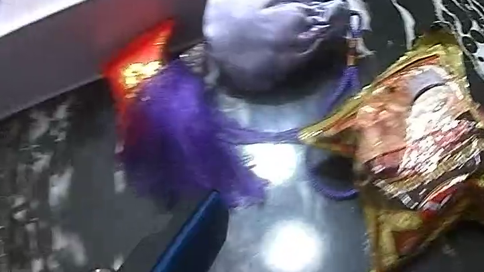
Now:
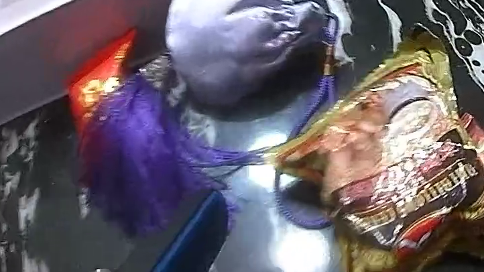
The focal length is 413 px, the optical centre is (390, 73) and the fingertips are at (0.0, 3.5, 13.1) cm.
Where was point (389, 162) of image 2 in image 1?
[413, 137]
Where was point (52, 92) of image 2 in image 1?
[87, 76]
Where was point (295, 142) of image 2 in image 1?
[327, 121]
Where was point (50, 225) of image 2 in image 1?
[83, 202]
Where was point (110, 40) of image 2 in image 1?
[148, 28]
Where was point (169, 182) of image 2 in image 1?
[210, 158]
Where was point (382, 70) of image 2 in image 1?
[404, 60]
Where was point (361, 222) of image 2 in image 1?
[390, 188]
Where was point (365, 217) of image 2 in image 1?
[393, 183]
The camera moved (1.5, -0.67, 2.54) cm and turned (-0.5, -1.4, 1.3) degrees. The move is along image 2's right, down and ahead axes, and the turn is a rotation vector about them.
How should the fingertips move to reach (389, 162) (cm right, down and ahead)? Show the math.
Match in image 1: (413, 137)
Lens distortion: small
Without the rotation = (413, 137) rotated by (0.5, 1.4, -1.3) degrees = (425, 133)
Parallax in x = 425 - 389 = 36 px
Pixels from centre = 425 - 390 = 35 px
Depth = (focal length * move right - pixels from centre * move ahead) / parallax = (413 * 1.5 - 35 * 2.54) / 36 = (619.5 - 88.9) / 36 = 530.6 / 36 = 14.7 cm
Right of the camera = (x - centre x) * depth / focal length = (389 - 390) * 14.7 / 413 = 0.0 cm
Down from the camera = (y - centre y) * depth / focal length = (162 - 73) * 14.7 / 413 = 3.2 cm
Offset = (right, down, depth) - fingertips = (0.0, 3.2, 14.7) - (0.0, 3.5, 13.1) = (0.0, -0.3, 1.6) cm
Between the fingers? no
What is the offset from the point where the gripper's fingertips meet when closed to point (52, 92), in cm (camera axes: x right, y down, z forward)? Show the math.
Match in image 1: (87, 76)
Lens distortion: too large to triangulate
Estimated depth: about 17.7 cm
Right of the camera: about -19.3 cm
Down from the camera: about 1.1 cm
Offset = (right, down, depth) - fingertips = (-19.3, 1.1, 17.7) - (0.0, 3.5, 13.1) = (-19.3, -2.4, 4.6) cm
Between the fingers? no
